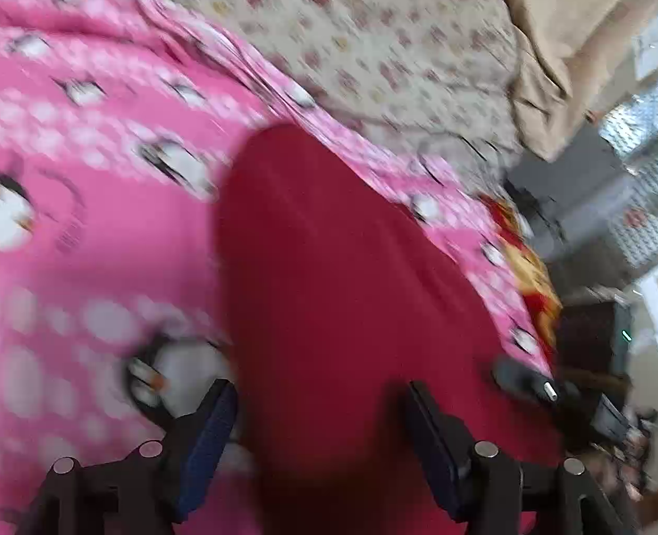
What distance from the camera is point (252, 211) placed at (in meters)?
0.161

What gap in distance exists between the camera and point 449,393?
0.451ft

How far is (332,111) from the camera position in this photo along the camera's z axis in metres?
0.398

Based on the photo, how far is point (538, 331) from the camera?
391 millimetres

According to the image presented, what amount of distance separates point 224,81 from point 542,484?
393mm

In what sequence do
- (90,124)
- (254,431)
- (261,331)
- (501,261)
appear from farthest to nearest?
(501,261), (90,124), (261,331), (254,431)

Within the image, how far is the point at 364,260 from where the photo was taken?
16.5 cm

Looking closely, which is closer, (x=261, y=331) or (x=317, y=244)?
(x=261, y=331)

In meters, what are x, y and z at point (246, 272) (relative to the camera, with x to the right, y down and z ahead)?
(-0.036, 0.002, 0.139)

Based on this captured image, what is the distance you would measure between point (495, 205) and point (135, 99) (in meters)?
0.642

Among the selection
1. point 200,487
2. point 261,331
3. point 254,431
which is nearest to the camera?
point 200,487

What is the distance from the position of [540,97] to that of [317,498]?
0.888 meters

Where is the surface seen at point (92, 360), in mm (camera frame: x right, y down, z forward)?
(-77, 28, 80)

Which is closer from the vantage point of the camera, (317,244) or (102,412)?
(102,412)

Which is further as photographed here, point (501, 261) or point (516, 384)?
point (501, 261)

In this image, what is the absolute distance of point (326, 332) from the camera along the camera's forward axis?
127 mm

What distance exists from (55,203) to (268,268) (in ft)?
0.344

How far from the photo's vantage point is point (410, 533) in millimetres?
87

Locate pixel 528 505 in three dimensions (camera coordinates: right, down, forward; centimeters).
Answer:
(5.5, 6.1, 5.6)

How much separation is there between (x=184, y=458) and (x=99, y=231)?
0.325 ft

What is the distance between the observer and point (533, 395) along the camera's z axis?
14.7 cm

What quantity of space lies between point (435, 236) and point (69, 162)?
432 millimetres

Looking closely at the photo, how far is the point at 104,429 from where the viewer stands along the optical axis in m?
0.070
